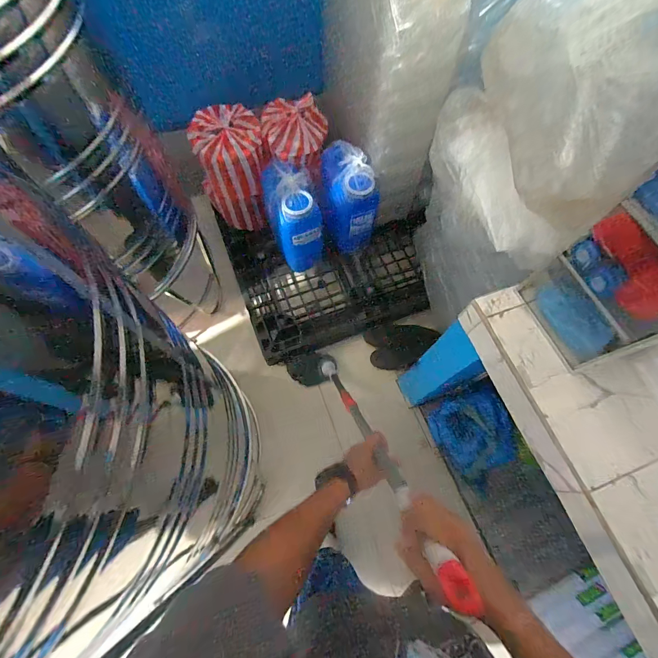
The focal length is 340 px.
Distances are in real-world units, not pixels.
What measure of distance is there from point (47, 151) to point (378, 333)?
4.646ft

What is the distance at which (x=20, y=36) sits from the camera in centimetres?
69.8

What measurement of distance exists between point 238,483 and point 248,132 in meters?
1.380

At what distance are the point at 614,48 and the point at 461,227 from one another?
520 mm

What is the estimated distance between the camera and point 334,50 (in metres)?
1.320

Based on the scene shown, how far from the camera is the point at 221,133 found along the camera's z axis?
1410 millimetres

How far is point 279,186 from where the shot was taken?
136.4cm

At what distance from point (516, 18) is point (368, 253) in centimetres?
99.1

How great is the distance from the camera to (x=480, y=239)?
942mm

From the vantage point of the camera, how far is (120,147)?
0.942m

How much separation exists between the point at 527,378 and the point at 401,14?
1.005m

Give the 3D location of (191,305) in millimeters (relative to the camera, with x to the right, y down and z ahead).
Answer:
(-629, -109, 1559)

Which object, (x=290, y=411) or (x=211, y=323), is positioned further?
(x=290, y=411)

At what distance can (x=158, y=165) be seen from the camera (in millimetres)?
1123

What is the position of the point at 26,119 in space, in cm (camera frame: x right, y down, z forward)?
(-67.2, -46.5, 75.7)

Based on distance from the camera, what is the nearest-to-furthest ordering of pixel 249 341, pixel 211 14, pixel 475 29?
pixel 475 29 < pixel 211 14 < pixel 249 341

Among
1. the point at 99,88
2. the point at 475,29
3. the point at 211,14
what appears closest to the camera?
the point at 99,88

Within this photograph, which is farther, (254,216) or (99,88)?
(254,216)

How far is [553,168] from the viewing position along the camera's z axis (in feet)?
2.119

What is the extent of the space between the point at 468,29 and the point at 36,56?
1101 mm

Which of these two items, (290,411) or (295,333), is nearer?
(295,333)

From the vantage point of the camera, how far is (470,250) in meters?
1.082

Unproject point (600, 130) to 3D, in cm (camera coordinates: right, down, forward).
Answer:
(46.8, -34.2, 58.8)
